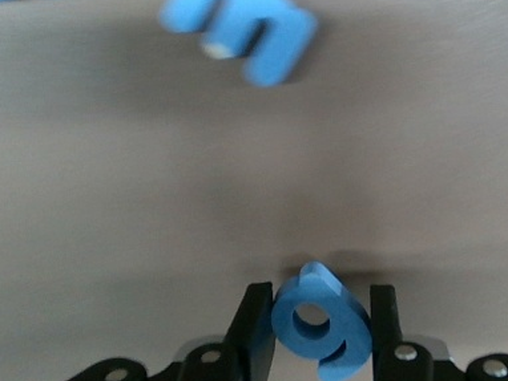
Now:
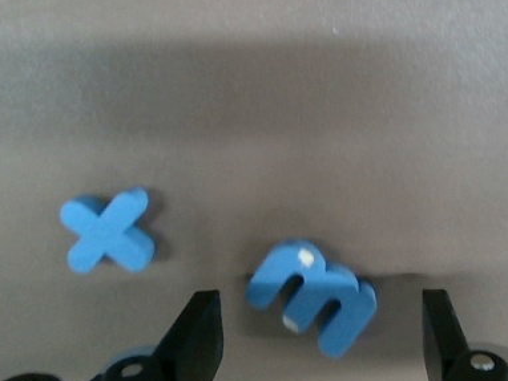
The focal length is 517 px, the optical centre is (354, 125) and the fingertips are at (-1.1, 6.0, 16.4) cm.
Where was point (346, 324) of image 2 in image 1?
[279, 44]
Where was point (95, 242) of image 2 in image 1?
out of view
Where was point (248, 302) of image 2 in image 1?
[159, 22]
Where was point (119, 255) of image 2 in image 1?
out of view
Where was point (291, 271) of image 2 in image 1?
out of view
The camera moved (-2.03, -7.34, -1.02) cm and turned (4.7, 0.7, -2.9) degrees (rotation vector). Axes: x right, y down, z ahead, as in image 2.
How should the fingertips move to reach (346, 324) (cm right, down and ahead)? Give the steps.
In image 1: (279, 44)
Lens distortion: small
Corrected for the turn = (279, 44) rotated by (-4.7, -0.7, 2.9) degrees = (276, 83)
Shift in y = 83 - 324 = -241 px
Pixels from centre = 83 - 125 = -42 px
Depth = (focal length * move down - pixels from centre * move ahead) / shift = (517 * (-7.34) - (-42) * (-1.02)) / (-241) = (-3794.78 - 42.84) / (-241) = -3837.62 / (-241) = 15.9 cm
Right of the camera = (x - centre x) * depth / focal length = (346 - 354) * 15.9 / 517 = -0.2 cm
Down from the camera = (y - centre y) * depth / focal length = (324 - 125) * 15.9 / 517 = 6.1 cm
From the fingertips = (right, down, depth) - fingertips = (-0.2, 6.1, 15.9) - (-1.1, 6.0, 16.4) = (0.9, 0.1, -0.5) cm
Between the fingers? yes
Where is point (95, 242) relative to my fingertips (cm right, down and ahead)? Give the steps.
In image 1: out of view, so can't triangulate
Depth ≈ 15.5 cm
Right of the camera = (x - centre x) * depth / focal length = (95 - 354) * 15.5 / 517 = -7.8 cm
Down from the camera = (y - centre y) * depth / focal length = (242 - 125) * 15.5 / 517 = 3.5 cm
From the fingertips = (right, down, depth) - fingertips = (-7.8, 3.5, 15.5) - (-1.1, 6.0, 16.4) = (-6.7, -2.5, -0.9) cm
Between the fingers? no
